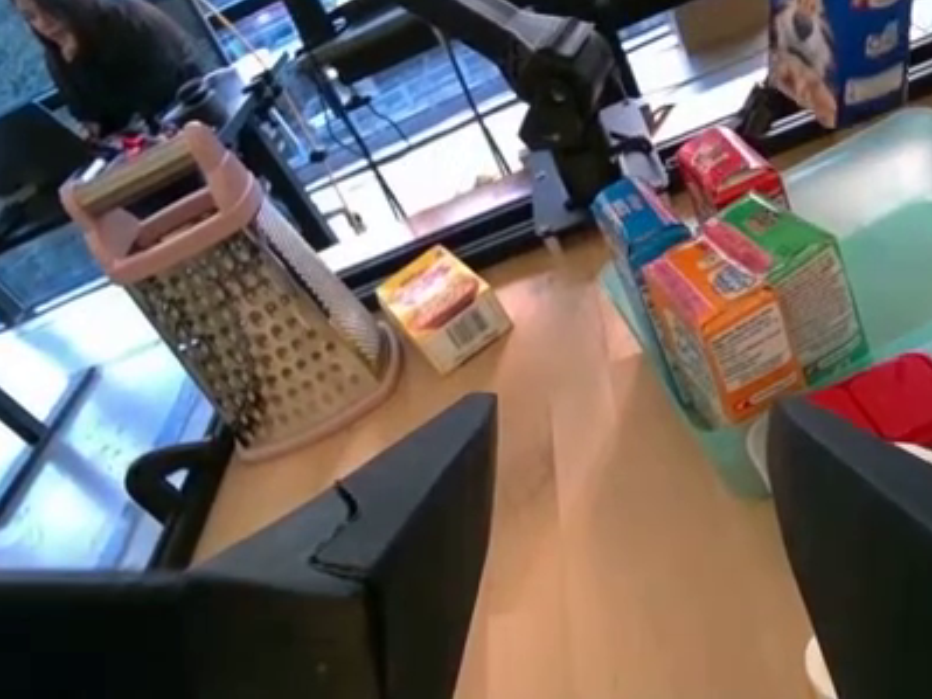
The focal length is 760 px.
Laterally, the red lid at (898, 400) lies away from the gripper tips by 132 mm to the right.
Moving straight along its axis, the tool tip reaches the level of the red lid at (898, 400) after 188 mm.
